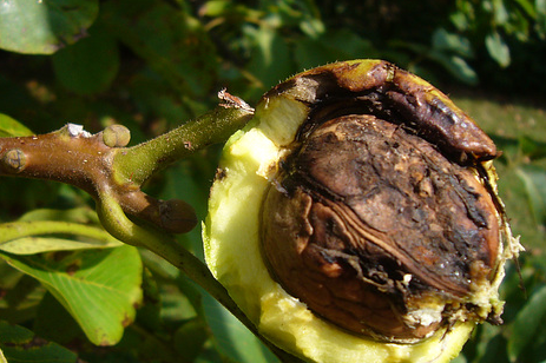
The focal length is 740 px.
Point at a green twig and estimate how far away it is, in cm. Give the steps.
Pixel: (183, 140)
Edge pixels: (117, 175), (250, 106)
Apparent size = √((250 - 117)² + (175 - 106)²) = 150 px
Actual size ≈ 2.3 cm
Depth = focal length · actual size / apparent size = 740 · 2.3 / 150 = 11.3 cm
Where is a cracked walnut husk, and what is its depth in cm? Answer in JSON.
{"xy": [360, 223], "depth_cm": 10.2}
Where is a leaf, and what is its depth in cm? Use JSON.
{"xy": [91, 286], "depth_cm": 15.4}
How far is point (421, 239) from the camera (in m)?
0.103
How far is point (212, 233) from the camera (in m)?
0.110
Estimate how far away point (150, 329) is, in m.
0.184
